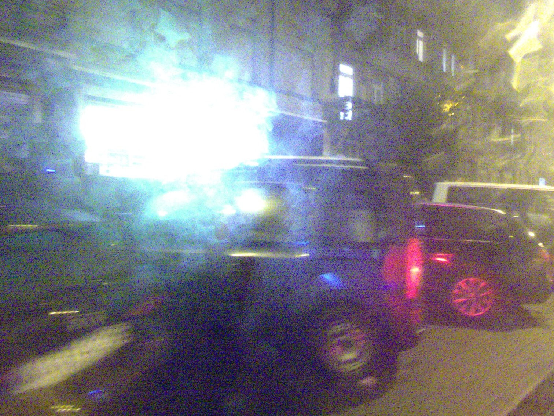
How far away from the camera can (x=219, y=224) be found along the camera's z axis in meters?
3.25

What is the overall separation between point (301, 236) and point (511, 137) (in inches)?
1250

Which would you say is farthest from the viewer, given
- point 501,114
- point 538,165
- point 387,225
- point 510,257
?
point 538,165

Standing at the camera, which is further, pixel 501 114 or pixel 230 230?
pixel 501 114

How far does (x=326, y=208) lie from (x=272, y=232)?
0.54 metres

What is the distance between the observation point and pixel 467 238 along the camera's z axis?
4.75 m

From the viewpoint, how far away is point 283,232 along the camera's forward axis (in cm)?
339

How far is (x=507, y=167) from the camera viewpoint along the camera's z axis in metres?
27.7

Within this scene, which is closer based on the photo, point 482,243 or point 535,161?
point 482,243

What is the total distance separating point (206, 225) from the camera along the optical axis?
3416mm

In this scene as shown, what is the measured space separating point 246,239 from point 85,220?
5.09 ft

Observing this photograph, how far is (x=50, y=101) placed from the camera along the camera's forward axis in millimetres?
9537

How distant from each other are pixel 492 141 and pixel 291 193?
2789 cm

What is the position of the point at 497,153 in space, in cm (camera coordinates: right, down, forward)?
(1637, -388, 2612)

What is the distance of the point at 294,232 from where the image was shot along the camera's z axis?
336 centimetres

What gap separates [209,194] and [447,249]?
3.29 metres

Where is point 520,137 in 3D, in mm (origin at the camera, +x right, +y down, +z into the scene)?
(20375, -5639, 29325)

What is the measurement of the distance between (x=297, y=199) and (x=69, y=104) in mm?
8922

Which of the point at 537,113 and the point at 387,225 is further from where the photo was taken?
the point at 537,113

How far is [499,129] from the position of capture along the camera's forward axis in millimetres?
26651

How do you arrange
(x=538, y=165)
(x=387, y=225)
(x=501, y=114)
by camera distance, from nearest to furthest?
(x=387, y=225) → (x=501, y=114) → (x=538, y=165)

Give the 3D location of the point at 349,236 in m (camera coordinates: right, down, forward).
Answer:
(0.68, 0.26, 3.36)

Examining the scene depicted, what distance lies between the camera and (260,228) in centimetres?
352
